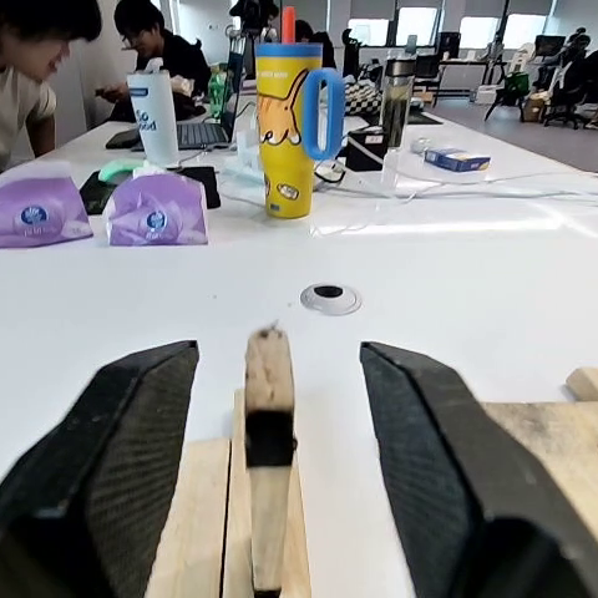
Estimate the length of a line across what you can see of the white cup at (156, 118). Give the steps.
Physical size ≈ 8.0 cm
Opposite edges: (137, 121), (174, 116)
Size in pixels = sqrt((174 - 137)^2 + (121 - 116)^2) = 37 px
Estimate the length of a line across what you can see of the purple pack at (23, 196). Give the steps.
Physical size ≈ 9.8 cm
Opposite edges: (16, 169), (37, 246)
Size in pixels = sqrt((37 - 16)^2 + (246 - 169)^2) = 80 px
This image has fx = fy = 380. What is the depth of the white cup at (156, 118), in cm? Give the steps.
Depth = focal length * physical size / size in pixels = 380 * 8.0 / 37 = 82.2 cm
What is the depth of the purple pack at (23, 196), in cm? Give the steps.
Depth = focal length * physical size / size in pixels = 380 * 9.8 / 80 = 46.6 cm
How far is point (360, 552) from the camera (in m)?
0.182
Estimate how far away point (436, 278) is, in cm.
40.2
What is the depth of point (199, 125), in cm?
116.9
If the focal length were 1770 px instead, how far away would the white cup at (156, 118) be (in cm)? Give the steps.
Depth = focal length * physical size / size in pixels = 1770 * 8.0 / 37 = 382.7 cm
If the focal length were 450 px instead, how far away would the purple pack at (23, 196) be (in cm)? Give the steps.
Depth = focal length * physical size / size in pixels = 450 * 9.8 / 80 = 55.1 cm
